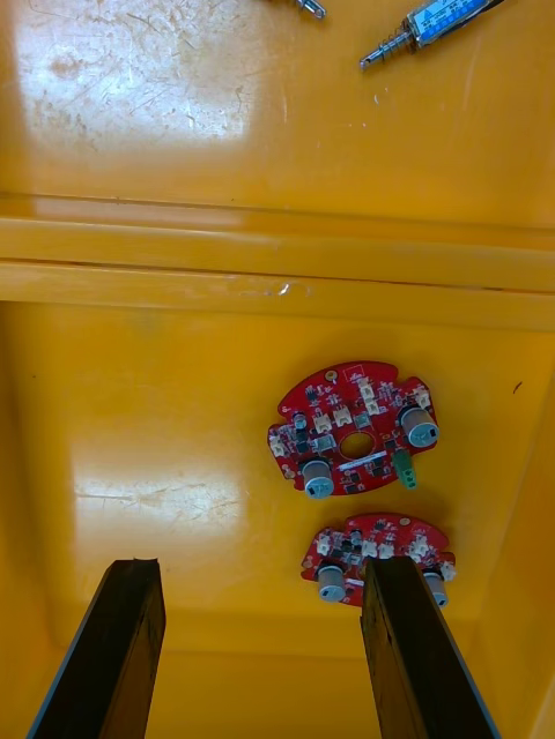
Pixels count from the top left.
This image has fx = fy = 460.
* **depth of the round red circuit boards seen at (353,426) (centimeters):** 25
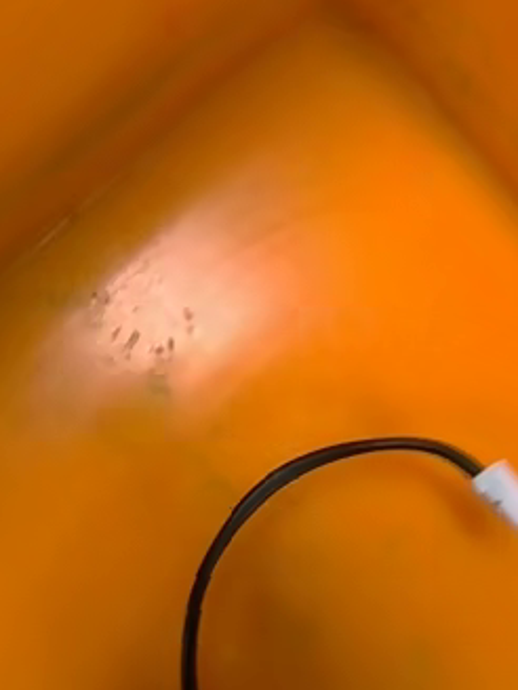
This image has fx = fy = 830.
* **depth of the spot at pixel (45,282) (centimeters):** 12
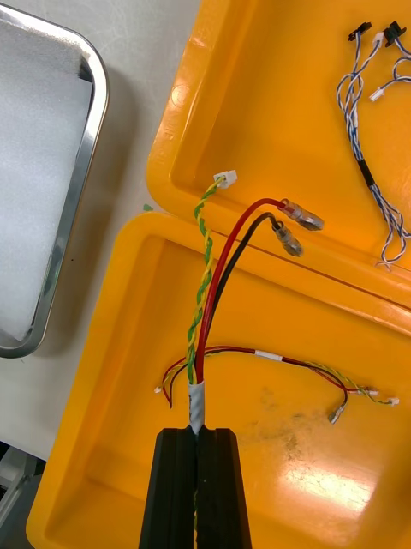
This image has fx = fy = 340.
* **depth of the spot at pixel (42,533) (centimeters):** 28
